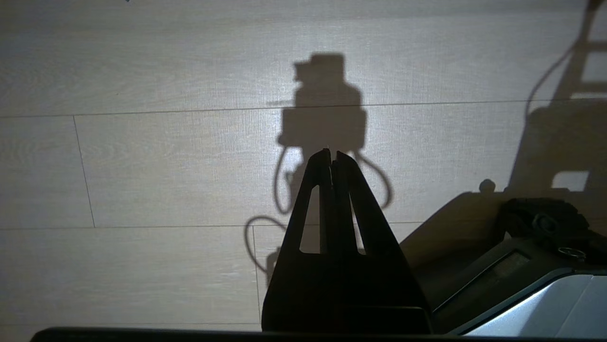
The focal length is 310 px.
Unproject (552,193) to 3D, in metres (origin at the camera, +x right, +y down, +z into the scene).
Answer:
(0.411, 0.031, 0.507)

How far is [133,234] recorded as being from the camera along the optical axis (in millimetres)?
550

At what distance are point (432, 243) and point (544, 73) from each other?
1.037 ft

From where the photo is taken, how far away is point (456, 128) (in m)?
0.490

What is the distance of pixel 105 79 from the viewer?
1.611ft

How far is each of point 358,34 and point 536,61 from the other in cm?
27.4

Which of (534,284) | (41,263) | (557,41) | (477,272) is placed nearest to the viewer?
(534,284)

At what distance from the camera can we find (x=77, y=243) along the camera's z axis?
56.1cm

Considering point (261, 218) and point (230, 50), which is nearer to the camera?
point (230, 50)

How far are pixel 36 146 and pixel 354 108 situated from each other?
1.774ft

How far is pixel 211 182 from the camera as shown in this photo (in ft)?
1.711

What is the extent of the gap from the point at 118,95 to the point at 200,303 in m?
0.392

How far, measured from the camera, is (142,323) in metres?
0.591

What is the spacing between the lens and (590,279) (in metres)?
0.272

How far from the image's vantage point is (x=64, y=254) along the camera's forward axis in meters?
0.567

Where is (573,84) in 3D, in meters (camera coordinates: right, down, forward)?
(0.413, -0.138, 0.469)

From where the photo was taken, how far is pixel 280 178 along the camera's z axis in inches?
20.31

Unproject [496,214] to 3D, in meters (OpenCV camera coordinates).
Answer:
(0.325, 0.066, 0.518)

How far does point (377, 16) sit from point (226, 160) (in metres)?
0.323

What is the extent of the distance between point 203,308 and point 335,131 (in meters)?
0.409

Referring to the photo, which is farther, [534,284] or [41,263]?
[41,263]

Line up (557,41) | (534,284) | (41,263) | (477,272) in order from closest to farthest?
(534,284)
(477,272)
(557,41)
(41,263)

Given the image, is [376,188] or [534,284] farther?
[376,188]
